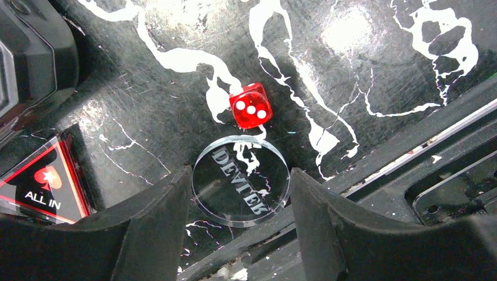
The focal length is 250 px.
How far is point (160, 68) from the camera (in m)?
0.13
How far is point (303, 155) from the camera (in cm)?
14.7
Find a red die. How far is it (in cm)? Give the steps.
Pixel: (251, 106)
Opposite edges: (232, 113), (268, 99)
Apparent size = √((268 - 232)² + (113 - 99)²) = 39 px
True size ≈ 1.8 cm
Depth = focal length × true size / apparent size = 250 × 1.8 / 39 = 11.5 cm
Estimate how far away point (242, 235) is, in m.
0.17
